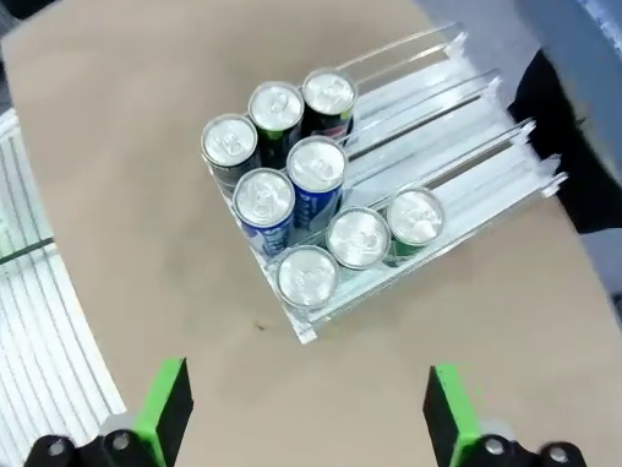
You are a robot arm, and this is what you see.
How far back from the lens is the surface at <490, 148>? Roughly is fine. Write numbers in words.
fifty-three centimetres

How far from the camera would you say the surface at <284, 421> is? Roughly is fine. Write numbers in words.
forty-six centimetres

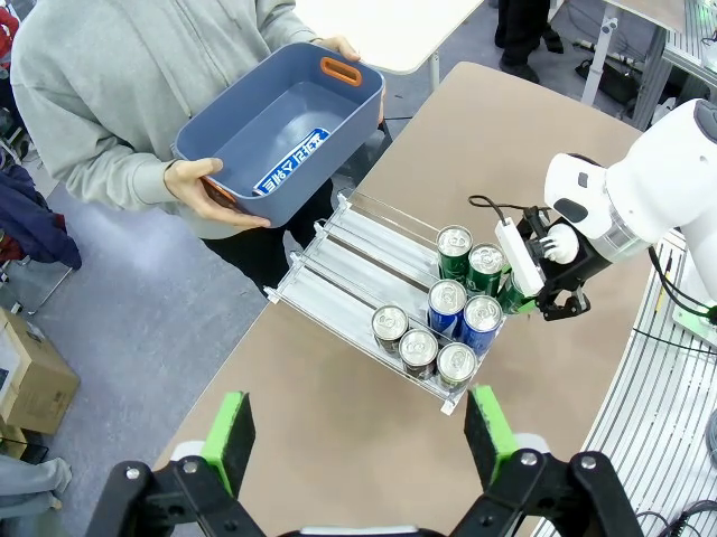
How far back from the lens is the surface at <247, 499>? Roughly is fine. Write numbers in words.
fifty-eight centimetres

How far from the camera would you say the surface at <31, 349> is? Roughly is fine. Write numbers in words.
one hundred forty-eight centimetres

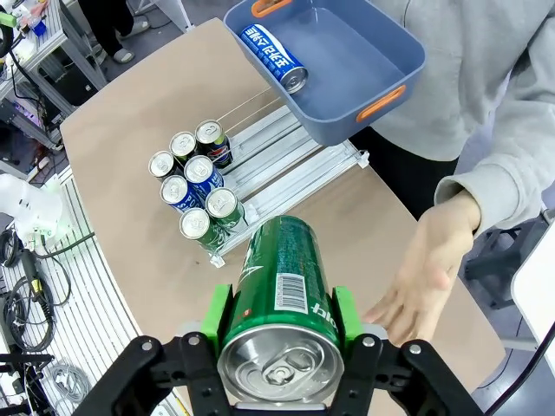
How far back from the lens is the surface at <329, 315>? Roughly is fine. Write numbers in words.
eleven centimetres

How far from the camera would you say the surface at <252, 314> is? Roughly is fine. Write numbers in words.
ten centimetres

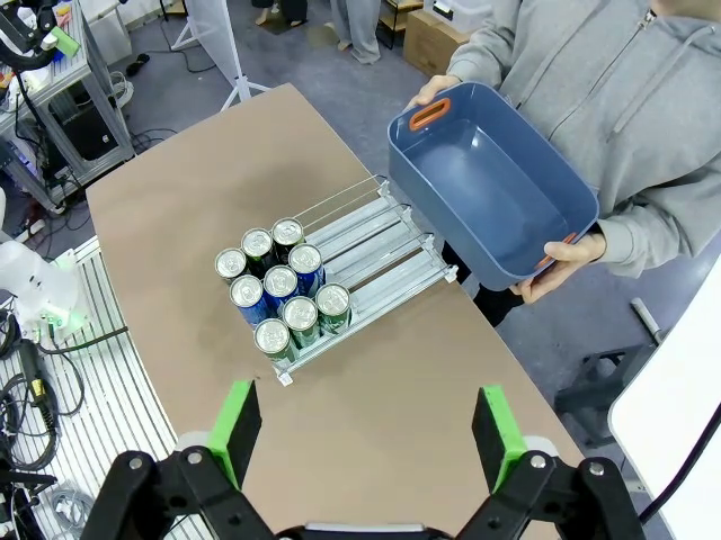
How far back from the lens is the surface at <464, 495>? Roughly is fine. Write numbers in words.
sixty-one centimetres

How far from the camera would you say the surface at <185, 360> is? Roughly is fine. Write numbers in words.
sixty-nine centimetres

